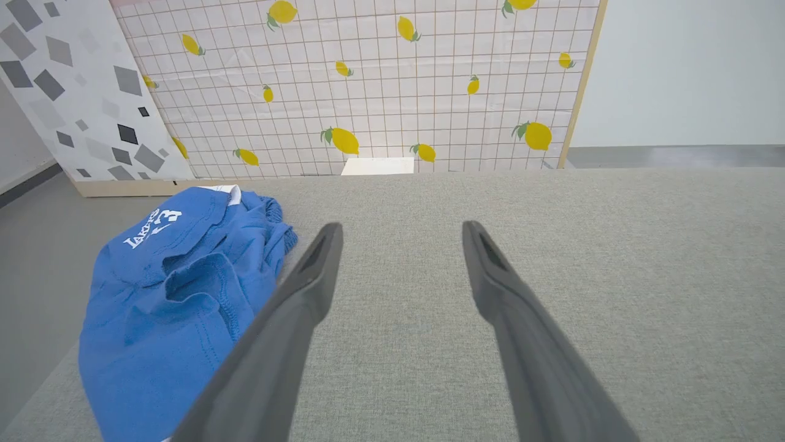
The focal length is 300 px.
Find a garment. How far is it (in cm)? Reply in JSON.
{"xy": [186, 272], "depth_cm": 23.4}
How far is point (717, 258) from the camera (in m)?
0.267
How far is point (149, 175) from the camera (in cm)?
110.4
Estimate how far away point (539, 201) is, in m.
0.366
